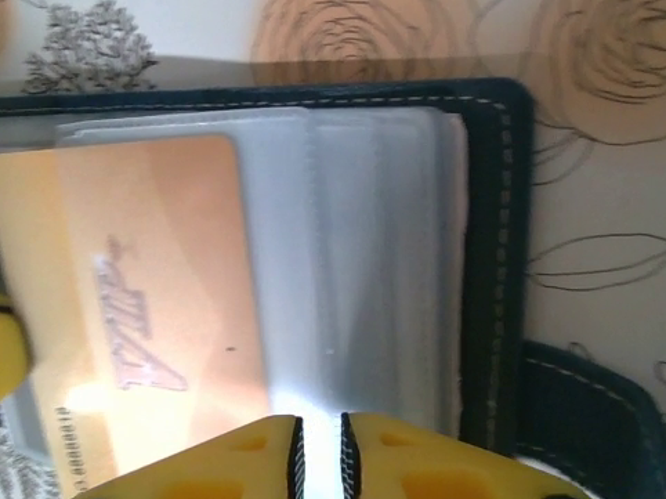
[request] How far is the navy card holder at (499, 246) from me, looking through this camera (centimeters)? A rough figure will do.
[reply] around 8 cm
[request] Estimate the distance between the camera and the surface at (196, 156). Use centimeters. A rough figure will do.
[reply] around 9 cm
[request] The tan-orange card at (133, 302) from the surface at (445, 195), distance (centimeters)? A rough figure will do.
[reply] around 6 cm
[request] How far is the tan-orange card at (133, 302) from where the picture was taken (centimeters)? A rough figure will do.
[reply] around 10 cm
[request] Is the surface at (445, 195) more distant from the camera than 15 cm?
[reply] no
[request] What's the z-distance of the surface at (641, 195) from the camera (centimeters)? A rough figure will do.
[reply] around 8 cm
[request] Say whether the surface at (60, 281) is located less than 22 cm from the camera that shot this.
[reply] yes
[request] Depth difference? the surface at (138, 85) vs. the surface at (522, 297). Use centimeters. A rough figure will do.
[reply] around 3 cm
